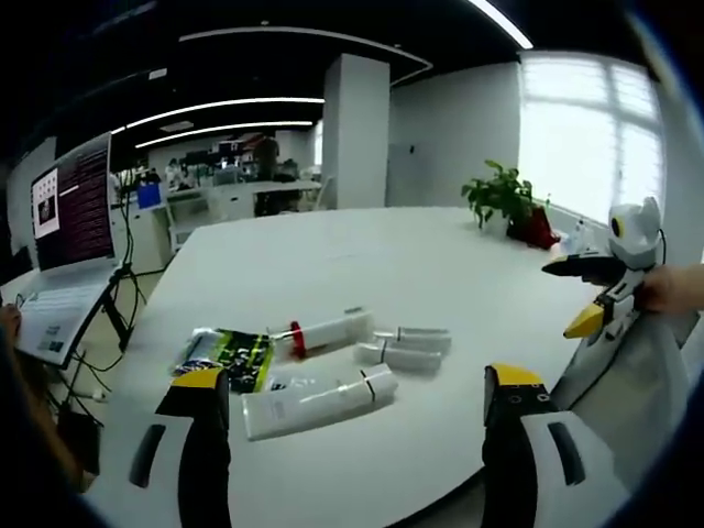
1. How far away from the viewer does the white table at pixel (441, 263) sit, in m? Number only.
0.65
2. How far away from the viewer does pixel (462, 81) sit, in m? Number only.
2.17
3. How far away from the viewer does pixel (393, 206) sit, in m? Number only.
4.06
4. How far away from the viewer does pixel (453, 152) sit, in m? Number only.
2.69
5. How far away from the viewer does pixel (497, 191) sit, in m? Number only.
0.87
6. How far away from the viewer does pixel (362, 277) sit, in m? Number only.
0.56
